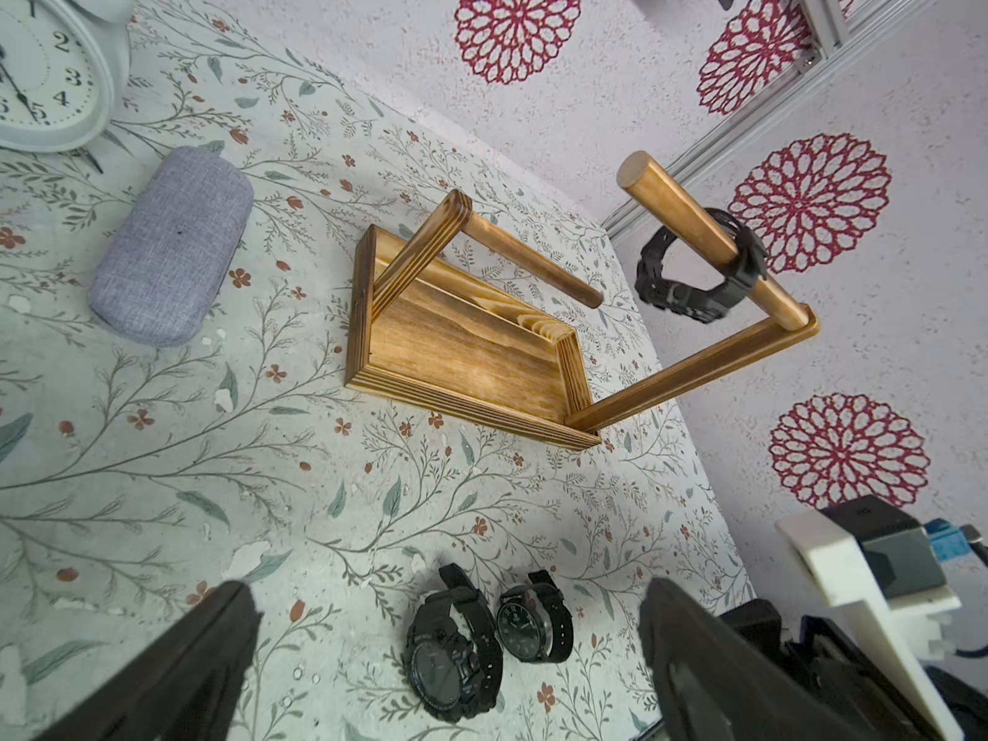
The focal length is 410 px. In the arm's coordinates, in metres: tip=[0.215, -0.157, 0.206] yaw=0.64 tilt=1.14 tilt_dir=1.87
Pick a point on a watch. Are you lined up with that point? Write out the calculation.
Watch: at (450, 665)
Spot straight below the gripper: (245, 627)
Gap right in the picture ≈ 0.121 m
Gap up in the picture ≈ -0.019 m
Picture right, in the arm's axes = (cos(yaw), sin(yaw)) = (cos(0.64), sin(0.64)) = (0.802, 0.597)
Picture up, in the arm's axes = (-sin(yaw), cos(yaw)) = (-0.597, 0.802)
Move = gap right · picture right + gap up · picture up = 0.121 · (0.802, 0.597) + (-0.019) · (-0.597, 0.802) = (0.108, 0.057) m
Goal = tip + move = (0.215, -0.157) + (0.108, 0.057) = (0.323, -0.100) m
Length of the move = √(0.108² + 0.057²) = 0.122 m
Lined up (within 0.02 m)? 0.122 ≥ 0.02, so no
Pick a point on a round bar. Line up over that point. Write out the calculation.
Round bar: at (643, 178)
Spot straight below the gripper: (245, 627)
Gap right in the picture ≈ 0.094 m
Gap up in the picture ≈ 0.183 m
Picture right, in the arm's axes = (cos(yaw), sin(yaw)) = (cos(0.64), sin(0.64)) = (0.802, 0.597)
Picture up, in the arm's axes = (-sin(yaw), cos(yaw)) = (-0.597, 0.802)
Move = gap right · picture right + gap up · picture up = 0.094 · (0.802, 0.597) + 0.183 · (-0.597, 0.802) = (-0.034, 0.203) m
Goal = tip + move = (0.215, -0.157) + (-0.034, 0.203) = (0.181, 0.046) m
Length of the move = √((-0.034)² + 0.203²) = 0.206 m
Lined up to begin with (within 0.02 m)? 0.206 ≥ 0.02, so no
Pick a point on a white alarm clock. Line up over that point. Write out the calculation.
White alarm clock: at (10, 68)
Spot straight below the gripper: (245, 627)
Gap right in the picture ≈ -0.194 m
Gap up in the picture ≈ 0.240 m
Picture right, in the arm's axes = (cos(yaw), sin(yaw)) = (cos(0.64), sin(0.64)) = (0.802, 0.597)
Picture up, in the arm's axes = (-sin(yaw), cos(yaw)) = (-0.597, 0.802)
Move = gap right · picture right + gap up · picture up = -0.194 · (0.802, 0.597) + 0.240 · (-0.597, 0.802) = (-0.299, 0.077) m
Goal = tip + move = (0.215, -0.157) + (-0.299, 0.077) = (-0.084, -0.080) m
Length of the move = √((-0.299)² + 0.077²) = 0.309 m
Lined up to begin with (within 0.02 m)? 0.309 ≥ 0.02, so no
